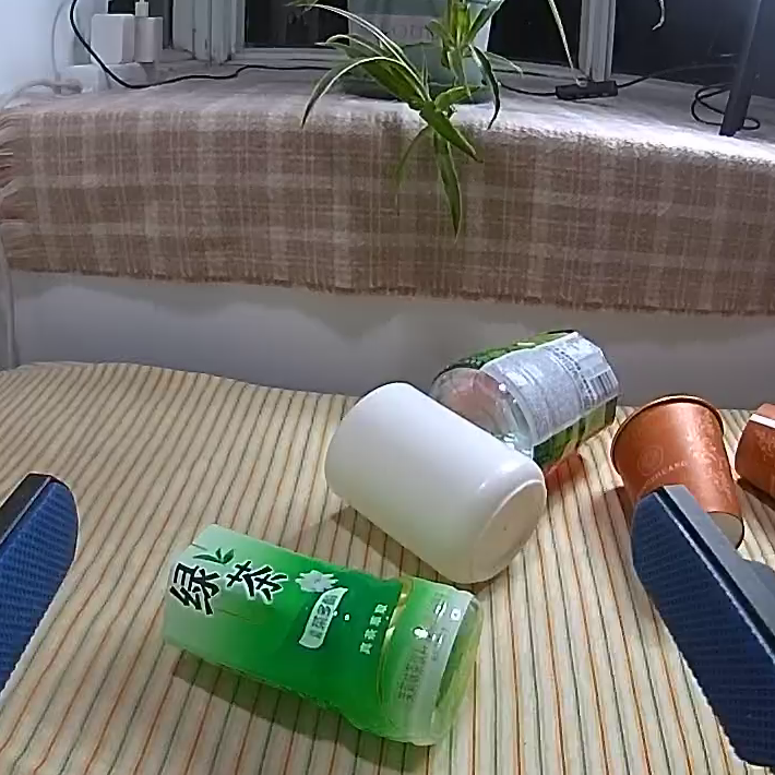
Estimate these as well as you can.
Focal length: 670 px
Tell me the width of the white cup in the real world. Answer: 7 cm
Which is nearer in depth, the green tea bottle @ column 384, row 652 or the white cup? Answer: The green tea bottle
